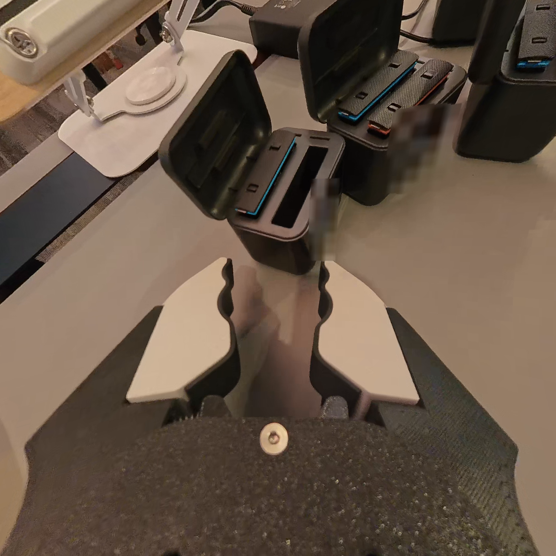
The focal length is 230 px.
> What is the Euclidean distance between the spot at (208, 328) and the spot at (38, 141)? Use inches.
96.7 in or so.
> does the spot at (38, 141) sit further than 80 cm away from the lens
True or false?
True
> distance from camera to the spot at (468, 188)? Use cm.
It's roughly 15.9 cm from the lens.
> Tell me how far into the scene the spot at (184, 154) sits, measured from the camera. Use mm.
It's about 104 mm away.
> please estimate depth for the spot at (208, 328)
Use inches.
I'd estimate 3.2 in.
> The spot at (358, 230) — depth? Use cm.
16.4 cm.
